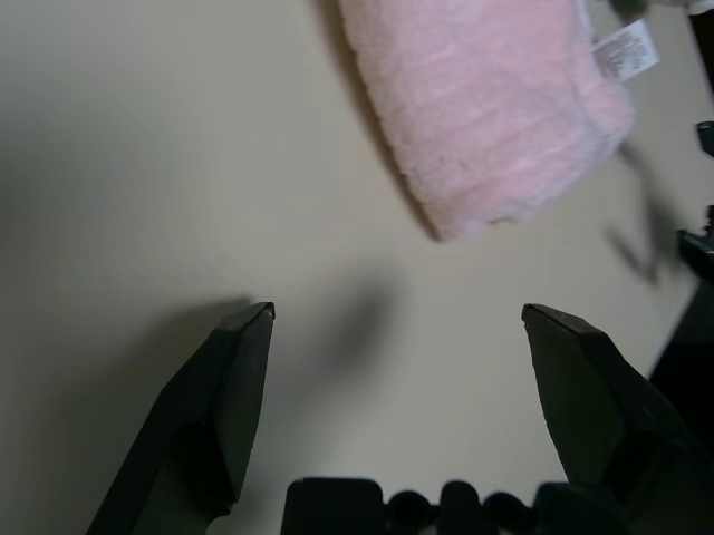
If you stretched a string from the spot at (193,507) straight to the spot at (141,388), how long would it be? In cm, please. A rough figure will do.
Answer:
5
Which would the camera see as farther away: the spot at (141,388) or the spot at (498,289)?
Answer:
spot at (498,289)
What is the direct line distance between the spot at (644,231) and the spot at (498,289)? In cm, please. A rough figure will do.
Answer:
22
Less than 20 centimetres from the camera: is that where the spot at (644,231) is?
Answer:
no
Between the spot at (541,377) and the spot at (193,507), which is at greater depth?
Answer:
spot at (541,377)
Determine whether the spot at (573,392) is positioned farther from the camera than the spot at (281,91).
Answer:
no
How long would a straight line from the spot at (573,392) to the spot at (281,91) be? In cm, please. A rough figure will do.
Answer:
13
